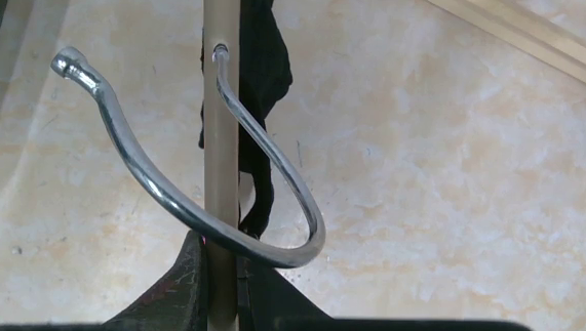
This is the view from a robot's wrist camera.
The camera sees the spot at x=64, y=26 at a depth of 374 millimetres.
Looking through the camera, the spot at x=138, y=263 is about 394 millimetres away.
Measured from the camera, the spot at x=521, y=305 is 468 millimetres away.
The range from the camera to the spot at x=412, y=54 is 436 millimetres.
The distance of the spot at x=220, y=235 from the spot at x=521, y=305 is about 455 millimetres.
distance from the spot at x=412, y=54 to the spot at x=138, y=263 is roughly 323 millimetres
